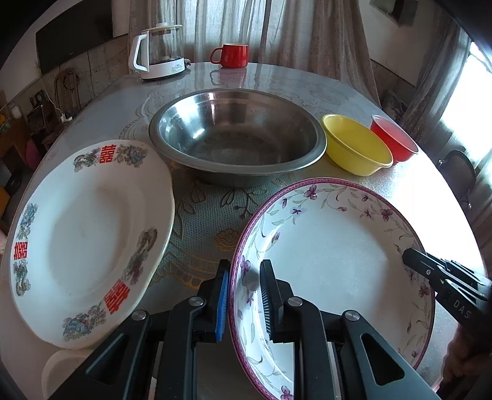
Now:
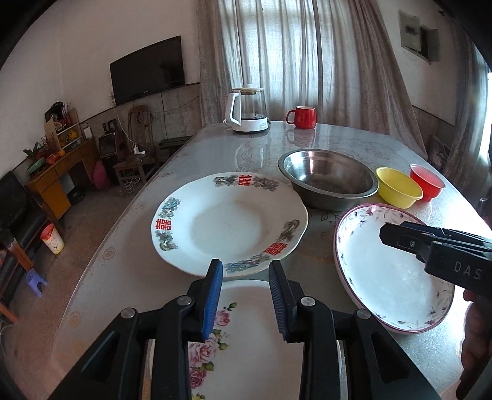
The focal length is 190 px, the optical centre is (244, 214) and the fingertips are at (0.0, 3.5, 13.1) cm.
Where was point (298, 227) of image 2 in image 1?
[153, 248]
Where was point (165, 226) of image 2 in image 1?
[22, 253]
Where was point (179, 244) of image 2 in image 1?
[32, 280]
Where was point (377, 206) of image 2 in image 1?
[326, 183]
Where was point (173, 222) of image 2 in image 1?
[29, 242]
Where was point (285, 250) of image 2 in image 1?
[126, 303]
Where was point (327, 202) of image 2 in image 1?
[228, 179]
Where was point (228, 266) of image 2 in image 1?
[66, 324]
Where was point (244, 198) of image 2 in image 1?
[105, 183]
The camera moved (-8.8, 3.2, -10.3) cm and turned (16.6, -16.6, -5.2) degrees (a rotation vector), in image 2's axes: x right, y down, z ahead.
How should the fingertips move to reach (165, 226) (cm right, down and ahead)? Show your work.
In image 1: (22, 253)
Lens distortion: too large to triangulate
Estimated depth ≈ 22.6 cm
Right of the camera ≈ -10.0 cm
Down from the camera ≈ 1.5 cm
From the fingertips = (right, down, depth) − fingertips = (-10.0, 1.5, 22.6) − (0.0, 3.5, 13.1) = (-10.0, -2.0, 9.5) cm
Would the fingertips close on that exact spot? no
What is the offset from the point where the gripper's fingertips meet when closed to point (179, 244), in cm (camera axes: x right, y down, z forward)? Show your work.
In image 1: (32, 280)
Lens distortion: too large to triangulate
Estimated depth ≈ 21.0 cm
Right of the camera ≈ -7.6 cm
Down from the camera ≈ 3.5 cm
From the fingertips = (right, down, depth) − fingertips = (-7.6, 3.5, 21.0) − (0.0, 3.5, 13.1) = (-7.6, 0.0, 7.9) cm
Would the fingertips close on that exact spot? no
